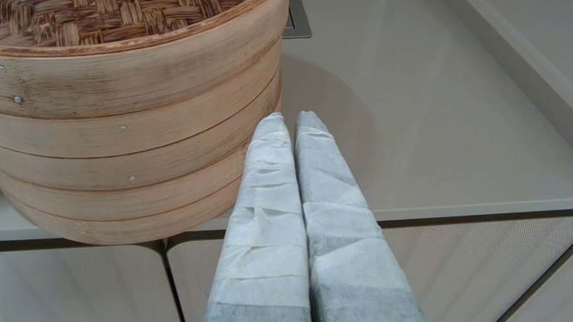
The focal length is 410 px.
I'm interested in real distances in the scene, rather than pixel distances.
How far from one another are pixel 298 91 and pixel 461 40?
25.5cm

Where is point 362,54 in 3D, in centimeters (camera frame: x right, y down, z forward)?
(9.8, -14.2, 55.4)

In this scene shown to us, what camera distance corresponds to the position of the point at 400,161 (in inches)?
17.08

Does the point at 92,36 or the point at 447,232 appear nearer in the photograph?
the point at 92,36

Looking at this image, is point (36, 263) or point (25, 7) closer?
point (25, 7)

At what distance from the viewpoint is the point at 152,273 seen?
39.4cm

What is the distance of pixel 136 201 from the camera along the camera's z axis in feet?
0.993

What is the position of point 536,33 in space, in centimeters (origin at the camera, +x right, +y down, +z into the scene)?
(35.6, -18.3, 61.4)

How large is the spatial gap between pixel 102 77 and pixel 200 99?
6.4 cm

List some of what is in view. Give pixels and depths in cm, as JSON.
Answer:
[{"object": "raised ledge", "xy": [548, 98], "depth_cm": 47.6}]

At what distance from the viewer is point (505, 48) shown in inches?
20.92

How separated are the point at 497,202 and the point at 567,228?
89mm

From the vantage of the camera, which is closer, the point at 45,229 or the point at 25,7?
the point at 25,7

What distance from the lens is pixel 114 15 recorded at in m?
0.247

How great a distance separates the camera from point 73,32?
235 millimetres

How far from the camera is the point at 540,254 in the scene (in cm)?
46.3

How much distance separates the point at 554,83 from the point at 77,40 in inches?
18.91

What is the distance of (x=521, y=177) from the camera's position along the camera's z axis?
0.426m
